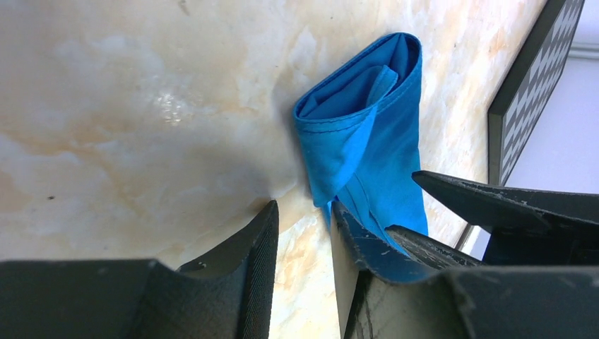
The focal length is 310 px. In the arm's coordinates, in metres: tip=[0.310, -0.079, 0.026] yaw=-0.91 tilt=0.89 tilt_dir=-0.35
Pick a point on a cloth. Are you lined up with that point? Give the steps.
Cloth: at (356, 112)
Where the gripper would land if it went straight down: (286, 199)
Gap right in the picture ≈ 0.020 m
Gap up in the picture ≈ 0.047 m
Picture right, in the arm's axes = (cos(yaw), sin(yaw)) = (cos(-0.91), sin(-0.91)) = (0.614, -0.790)
Picture up, in the arm's axes = (-sin(yaw), cos(yaw)) = (0.790, 0.614)
Move = gap right * picture right + gap up * picture up = 0.020 * (0.614, -0.790) + 0.047 * (0.790, 0.614) = (0.049, 0.013) m
Goal = tip + move = (0.310, -0.079) + (0.049, 0.013) = (0.359, -0.066) m
Length of the move = sqrt(0.049^2 + 0.013^2) = 0.051 m
Lined up (within 0.02 m)? 0.051 >= 0.02, so no
